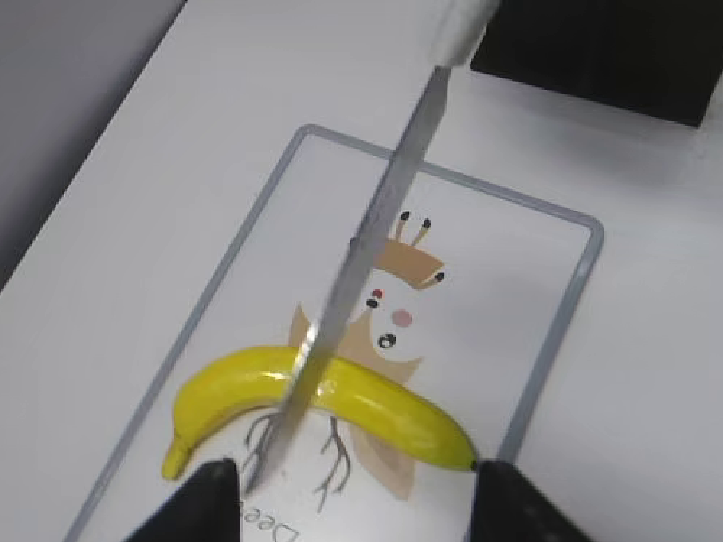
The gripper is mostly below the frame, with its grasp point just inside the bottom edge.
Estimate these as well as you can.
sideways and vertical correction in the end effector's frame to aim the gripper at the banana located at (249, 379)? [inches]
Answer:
Move 2.2 in to the left and 3.9 in down.
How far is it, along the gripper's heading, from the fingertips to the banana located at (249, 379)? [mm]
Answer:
Still 270 mm.
